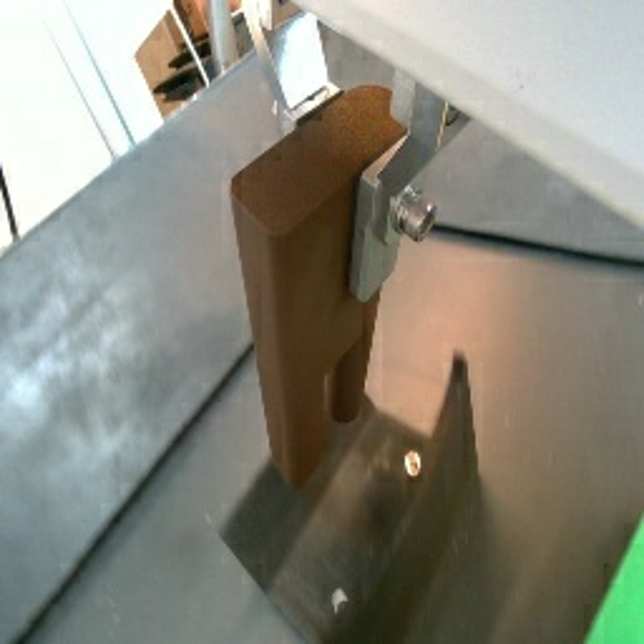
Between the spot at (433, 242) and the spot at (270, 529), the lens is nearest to the spot at (270, 529).
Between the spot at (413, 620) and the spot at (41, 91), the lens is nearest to the spot at (413, 620).
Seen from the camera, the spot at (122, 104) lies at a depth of 45.8 centimeters.
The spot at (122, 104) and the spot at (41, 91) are 7.8 centimeters apart.
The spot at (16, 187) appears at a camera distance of 42.7 centimeters.
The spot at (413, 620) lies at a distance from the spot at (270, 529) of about 9.2 centimeters.
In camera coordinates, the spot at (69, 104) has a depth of 43.2 centimeters.
